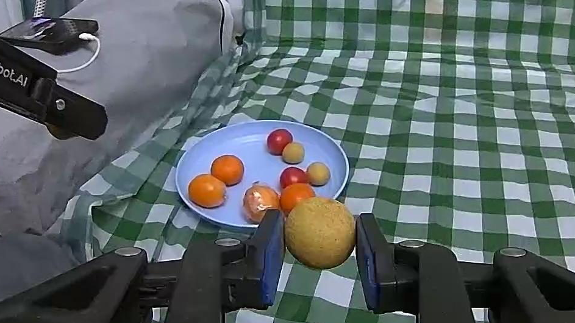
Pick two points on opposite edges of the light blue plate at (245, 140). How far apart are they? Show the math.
Actual size ≈ 19.3 cm
Edges: (182, 199), (335, 140)
Apparent size = sqrt((335 - 182)^2 + (199 - 140)^2) = 164 px
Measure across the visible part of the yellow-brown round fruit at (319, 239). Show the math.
Actual size ≈ 2.2 cm
Edges: (319, 197), (319, 269)
Apparent size = 269 - 197 = 72 px
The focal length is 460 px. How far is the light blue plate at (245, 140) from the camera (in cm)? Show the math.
Distance = focal length * actual size / apparent size = 460 * 19.3 / 164 = 54.1 cm
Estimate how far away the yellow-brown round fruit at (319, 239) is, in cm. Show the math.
Distance = focal length * actual size / apparent size = 460 * 2.2 / 72 = 14.1 cm
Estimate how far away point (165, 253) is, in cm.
41.2
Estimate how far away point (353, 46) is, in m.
0.835
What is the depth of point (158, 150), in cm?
51.9
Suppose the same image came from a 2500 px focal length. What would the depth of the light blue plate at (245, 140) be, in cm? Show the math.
Distance = focal length * actual size / apparent size = 2500 * 19.3 / 164 = 294.2 cm
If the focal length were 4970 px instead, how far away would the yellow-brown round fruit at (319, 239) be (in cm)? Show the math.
Distance = focal length * actual size / apparent size = 4970 * 2.2 / 72 = 151.9 cm
